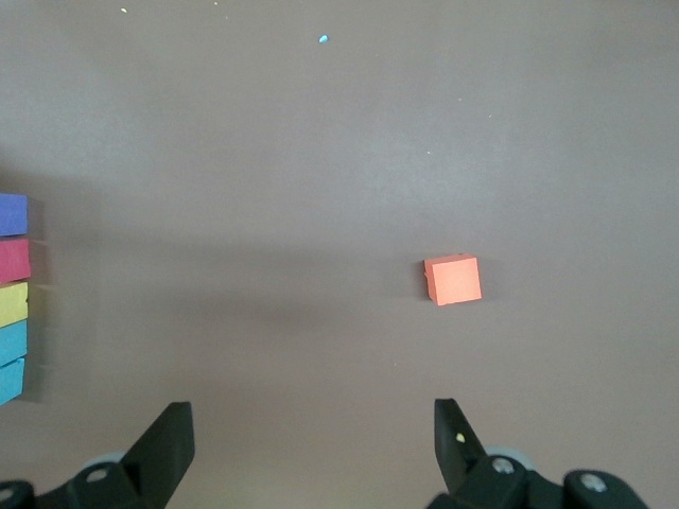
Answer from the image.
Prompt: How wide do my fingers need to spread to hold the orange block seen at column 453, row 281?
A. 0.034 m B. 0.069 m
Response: B. 0.069 m

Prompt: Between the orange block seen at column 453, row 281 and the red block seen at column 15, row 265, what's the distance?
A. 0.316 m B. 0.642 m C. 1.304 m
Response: B. 0.642 m

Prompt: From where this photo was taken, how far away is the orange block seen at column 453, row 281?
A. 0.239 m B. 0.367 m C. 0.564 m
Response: C. 0.564 m

